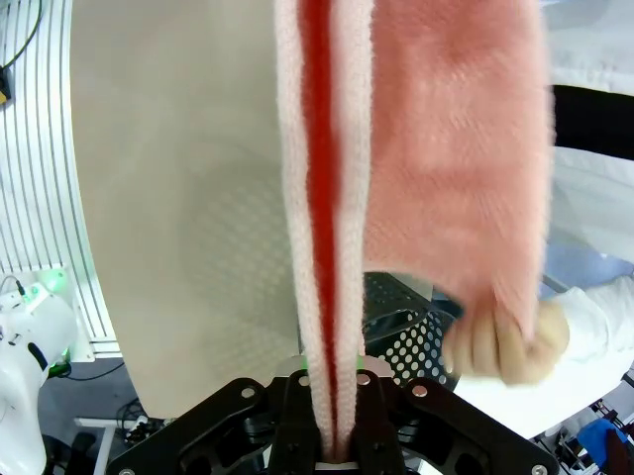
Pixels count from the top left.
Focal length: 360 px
| depth to the spot at pixel (555, 413) | 103.4 cm |
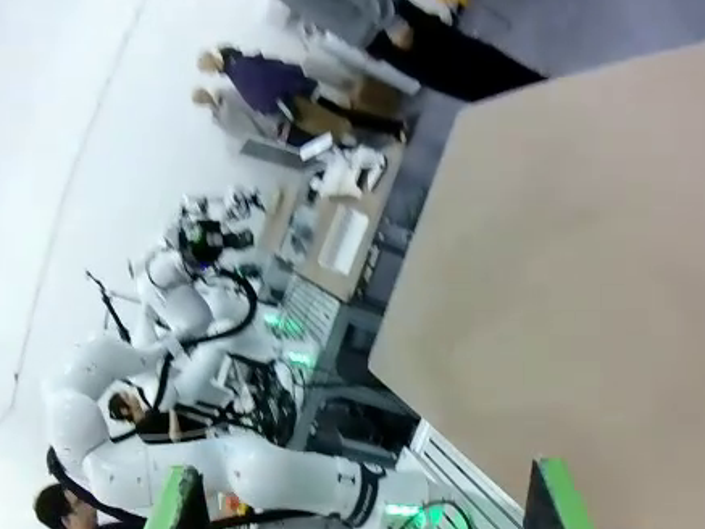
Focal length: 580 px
| depth to the spot at pixel (125, 26) | 362.7 cm |
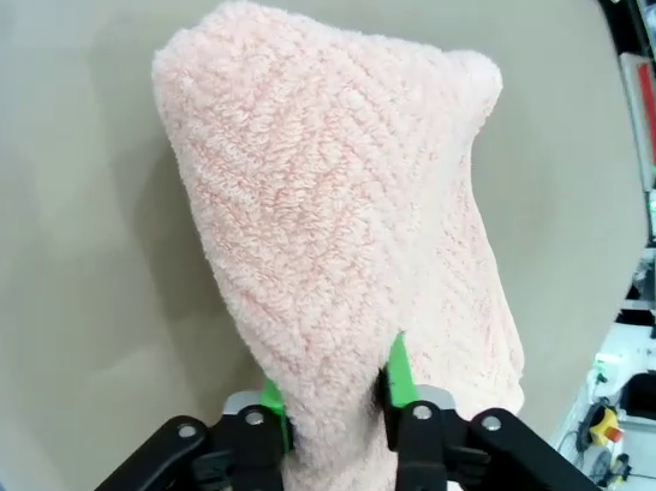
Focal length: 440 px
| depth to the spot at pixel (148, 39) | 17.3 cm |
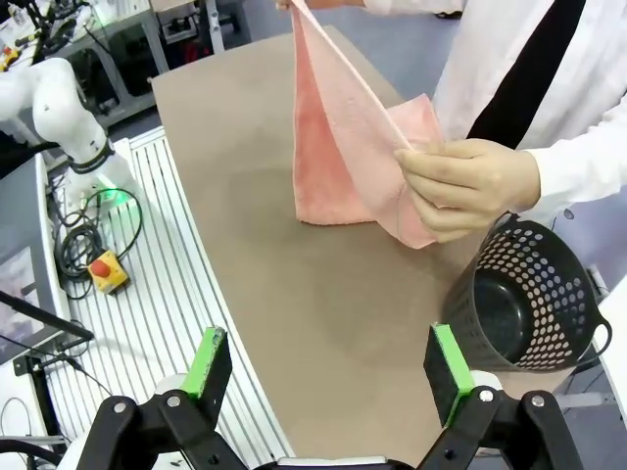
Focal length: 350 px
| depth to the spot at pixel (53, 63) | 54.5 cm |
